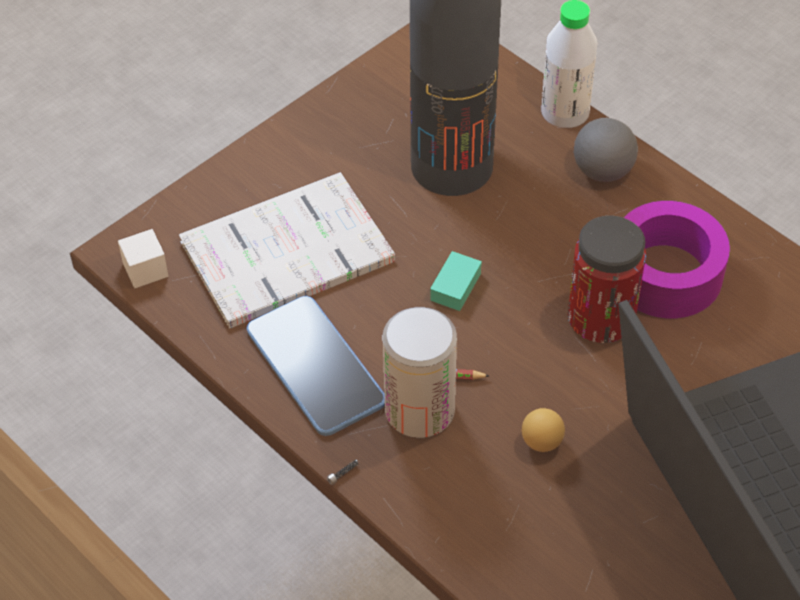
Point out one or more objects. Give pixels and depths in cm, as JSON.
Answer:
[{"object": "ball", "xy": [605, 149], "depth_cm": 167.1}, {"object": "jar", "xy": [605, 276], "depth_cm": 150.8}]

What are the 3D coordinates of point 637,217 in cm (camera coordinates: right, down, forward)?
(23.7, -8.2, 162.8)

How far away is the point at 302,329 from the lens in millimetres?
1596

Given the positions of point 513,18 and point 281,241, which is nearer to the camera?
point 281,241

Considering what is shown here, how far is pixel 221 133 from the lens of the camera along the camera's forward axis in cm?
275.4

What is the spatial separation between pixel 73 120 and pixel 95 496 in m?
0.754

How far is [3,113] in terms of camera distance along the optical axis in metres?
2.789

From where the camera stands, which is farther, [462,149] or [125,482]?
[125,482]

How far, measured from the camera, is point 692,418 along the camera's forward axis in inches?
51.44

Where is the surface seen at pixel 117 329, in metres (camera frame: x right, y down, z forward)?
(-0.433, 0.045, 2.501)

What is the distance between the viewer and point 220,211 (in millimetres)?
1702

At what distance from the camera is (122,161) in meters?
2.717

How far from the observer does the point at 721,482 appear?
1294mm

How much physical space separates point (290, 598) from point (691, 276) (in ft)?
2.885

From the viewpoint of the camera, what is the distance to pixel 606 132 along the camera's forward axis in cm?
167.5

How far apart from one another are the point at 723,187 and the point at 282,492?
903 mm

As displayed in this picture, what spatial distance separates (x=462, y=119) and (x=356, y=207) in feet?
0.495

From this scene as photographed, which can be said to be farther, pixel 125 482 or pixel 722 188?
pixel 722 188
